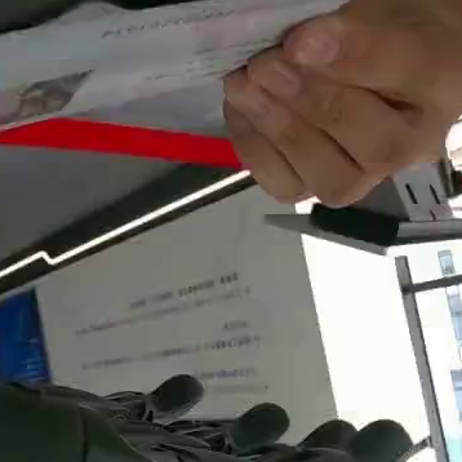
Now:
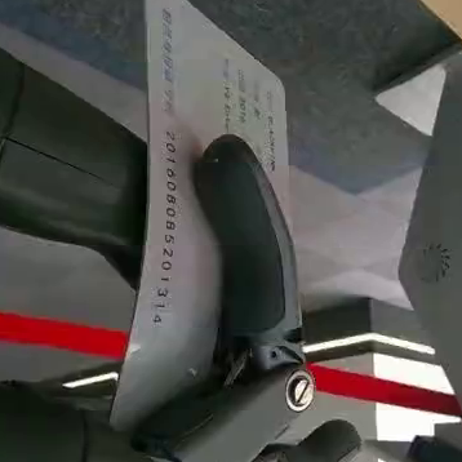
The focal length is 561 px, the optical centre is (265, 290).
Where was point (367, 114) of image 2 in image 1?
out of view
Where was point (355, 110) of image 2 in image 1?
out of view
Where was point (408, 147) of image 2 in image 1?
out of view
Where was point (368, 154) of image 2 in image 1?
out of view
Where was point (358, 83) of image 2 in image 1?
out of view
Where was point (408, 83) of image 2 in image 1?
out of view
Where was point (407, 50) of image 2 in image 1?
out of view
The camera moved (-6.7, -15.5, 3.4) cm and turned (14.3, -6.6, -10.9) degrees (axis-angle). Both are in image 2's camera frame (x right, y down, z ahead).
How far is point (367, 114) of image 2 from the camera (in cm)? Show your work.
Same point in image 1: out of view, so can't triangulate
Depth: about 169.3 cm
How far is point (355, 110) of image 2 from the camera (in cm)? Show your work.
Same point in image 1: out of view, so can't triangulate
Depth: about 167.6 cm
